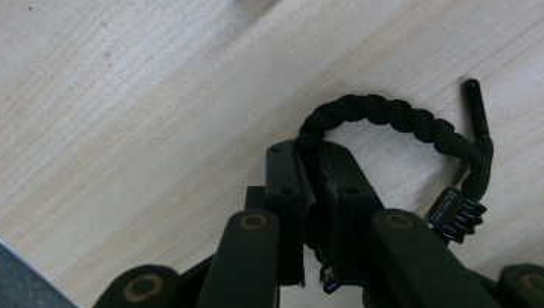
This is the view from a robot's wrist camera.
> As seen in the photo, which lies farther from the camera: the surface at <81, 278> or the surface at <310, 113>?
the surface at <81, 278>
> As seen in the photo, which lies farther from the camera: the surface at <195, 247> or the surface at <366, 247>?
the surface at <195, 247>
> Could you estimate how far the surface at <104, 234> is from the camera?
12 centimetres
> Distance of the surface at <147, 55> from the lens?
10 centimetres
